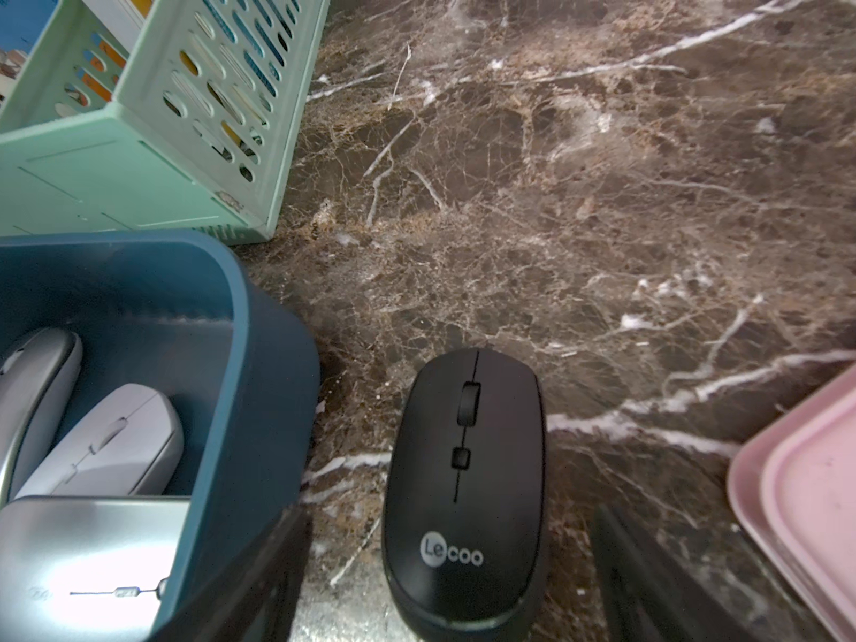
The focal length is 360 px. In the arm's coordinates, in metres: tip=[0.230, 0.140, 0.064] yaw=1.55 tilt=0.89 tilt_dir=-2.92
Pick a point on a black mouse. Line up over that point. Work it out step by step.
Black mouse: pixel (465, 540)
Spot straight below the gripper: (467, 519)
Offset right in the picture ≈ -0.001 m
Offset up in the picture ≈ -0.006 m
Picture right, in the arm's axes = (cos(yaw), sin(yaw)) = (cos(1.55), sin(1.55)) = (0.021, 1.000)
Picture up, in the arm's axes = (-sin(yaw), cos(yaw)) = (-1.000, 0.021)
Move = offset right * picture right + offset up * picture up = -0.001 * (0.021, 1.000) + (-0.006) * (-1.000, 0.021) = (0.006, -0.001) m
Target = tip + move = (0.230, 0.140) + (0.006, -0.001) = (0.236, 0.139) m
Length of the move = sqrt(0.006^2 + (-0.001)^2) = 0.006 m
Lined up already (within 0.02 m)? 0.006 < 0.02, so yes
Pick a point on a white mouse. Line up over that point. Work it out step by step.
White mouse: pixel (119, 453)
Spot straight below the gripper: (467, 519)
Offset right in the picture ≈ -0.165 m
Offset up in the picture ≈ 0.020 m
Picture right, in the arm's axes = (cos(yaw), sin(yaw)) = (cos(1.55), sin(1.55)) = (0.021, 1.000)
Picture up, in the arm's axes = (-sin(yaw), cos(yaw)) = (-1.000, 0.021)
Move = offset right * picture right + offset up * picture up = -0.165 * (0.021, 1.000) + 0.020 * (-1.000, 0.021) = (-0.023, -0.165) m
Target = tip + move = (0.230, 0.140) + (-0.023, -0.165) = (0.207, -0.025) m
Length of the move = sqrt((-0.023)^2 + (-0.165)^2) = 0.167 m
Lined up already (within 0.02 m)? 0.167 >= 0.02, so no
